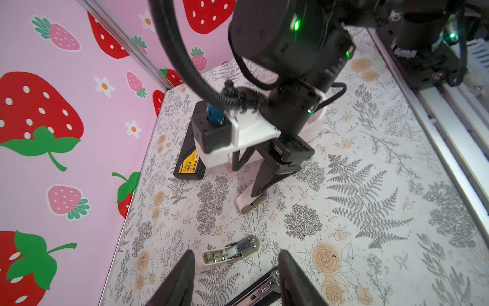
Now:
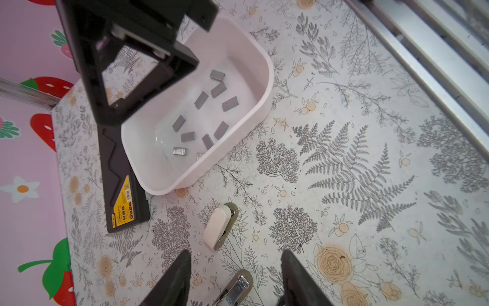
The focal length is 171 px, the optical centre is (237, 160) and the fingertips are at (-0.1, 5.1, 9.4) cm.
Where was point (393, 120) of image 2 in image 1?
[408, 174]
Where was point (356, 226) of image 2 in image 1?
[353, 238]
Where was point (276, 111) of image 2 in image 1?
[320, 139]
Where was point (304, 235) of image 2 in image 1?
[310, 229]
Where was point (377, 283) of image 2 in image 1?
[355, 286]
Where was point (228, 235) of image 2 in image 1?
[253, 208]
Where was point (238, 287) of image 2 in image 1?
[246, 245]
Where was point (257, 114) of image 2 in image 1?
[305, 135]
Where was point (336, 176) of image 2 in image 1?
[349, 197]
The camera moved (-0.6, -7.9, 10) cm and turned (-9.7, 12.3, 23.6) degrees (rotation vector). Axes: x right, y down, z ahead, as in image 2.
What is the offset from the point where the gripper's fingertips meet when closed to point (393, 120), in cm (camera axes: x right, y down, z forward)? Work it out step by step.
Same point in image 1: (408, 174)
Lens distortion: small
Corrected for the turn = (408, 174) rotated by (9.7, -12.3, -23.6) degrees = (339, 92)
Disparity in x = 339 − 393 = -54 px
Pixels from centre = 339 − 237 = 102 px
Depth = (focal length × move right − pixels from centre × move ahead) ÷ disparity = (171 × (-0.6) − 102 × 10) ÷ (-54) = (-102.6 − 1020) ÷ (-54) = -1122.6 ÷ (-54) = 20.8 cm
Right of the camera ≈ 19.0 cm
Down from the camera ≈ -4.5 cm
From the fingertips = (right, down, depth) − fingertips = (19.0, -4.5, 20.8) − (-0.1, 5.1, 9.4) = (19.1, -9.6, 11.4) cm
Is that point where the fingertips would close? no
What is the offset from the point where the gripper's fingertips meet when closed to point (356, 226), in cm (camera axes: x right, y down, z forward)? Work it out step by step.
Same point in image 1: (353, 238)
Lens distortion: small
Corrected for the turn = (353, 238) rotated by (9.7, -12.3, -23.6) degrees = (315, 162)
Disparity in y = 162 − 226 = -64 px
Pixels from centre = 162 − 160 = 2 px
Depth = (focal length × move down − pixels from centre × move ahead) ÷ disparity = (171 × (-7.9) − 2 × 10) ÷ (-64) = (-1350.9 − 20) ÷ (-64) = -1370.9 ÷ (-64) = 21.4 cm
Right of the camera ≈ 15.0 cm
Down from the camera ≈ 7.8 cm
From the fingertips = (right, down, depth) − fingertips = (15.0, 7.8, 21.4) − (-0.1, 5.1, 9.4) = (15.1, 2.7, 12.0) cm
Is that point where the fingertips would close? no
